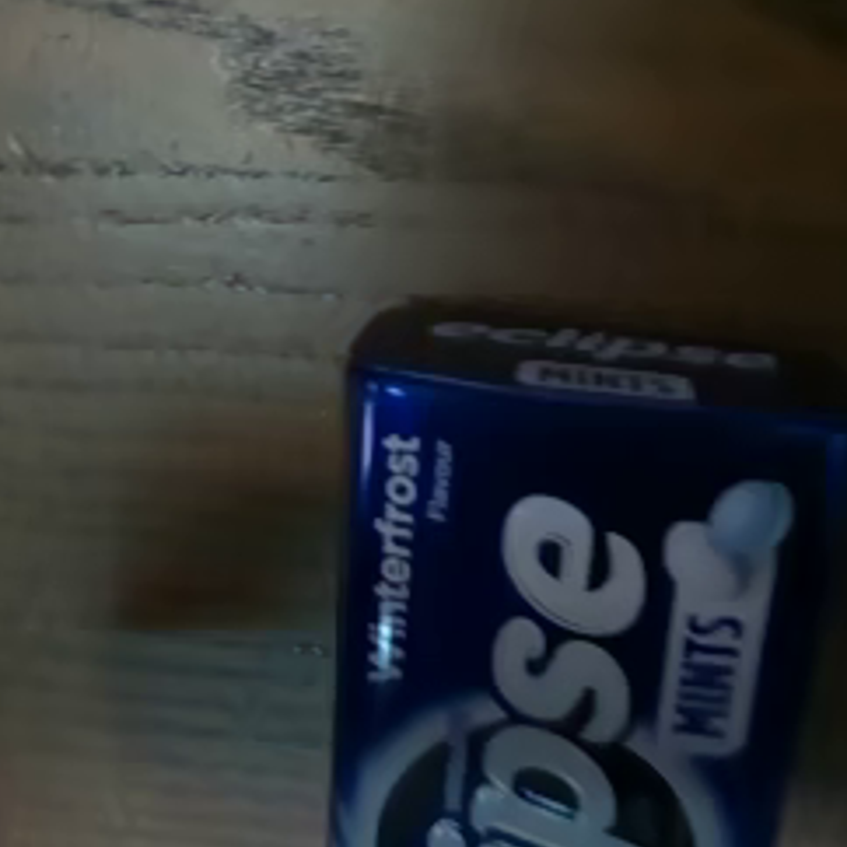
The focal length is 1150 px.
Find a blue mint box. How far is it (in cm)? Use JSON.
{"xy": [589, 659], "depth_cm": 8.9}
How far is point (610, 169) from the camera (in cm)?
10.3
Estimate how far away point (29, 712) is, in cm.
11.9
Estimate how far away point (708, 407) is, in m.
0.08
